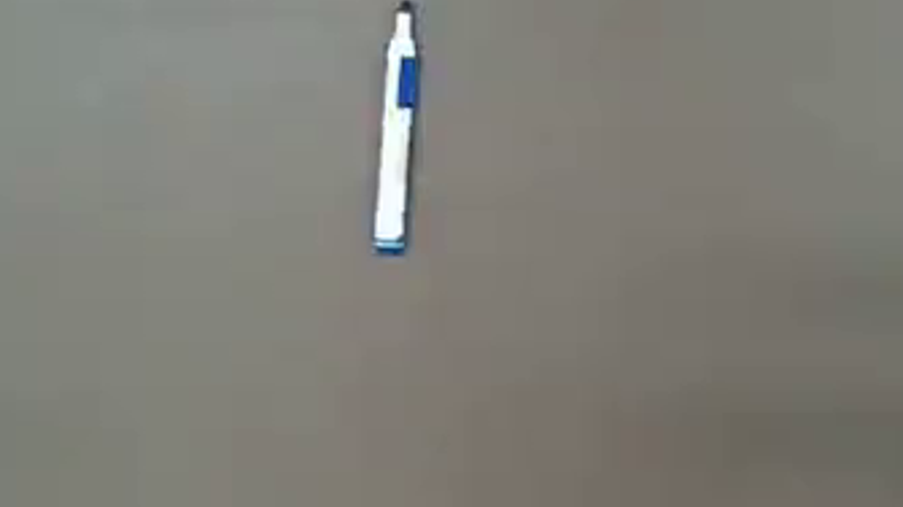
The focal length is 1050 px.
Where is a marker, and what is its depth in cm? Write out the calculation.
Location: (400, 57)
Edge pixels: (388, 254), (407, 4)
Span in pixels = √((407 - 388)² + (254 - 4)²) = 251 px
Actual span ≈ 13.5 cm
Depth = focal length × actual span / span in pixels = 1050 × 13.5 / 251 = 56.5 cm
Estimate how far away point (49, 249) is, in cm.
58.2
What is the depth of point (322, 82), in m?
0.570
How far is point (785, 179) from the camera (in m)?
0.573
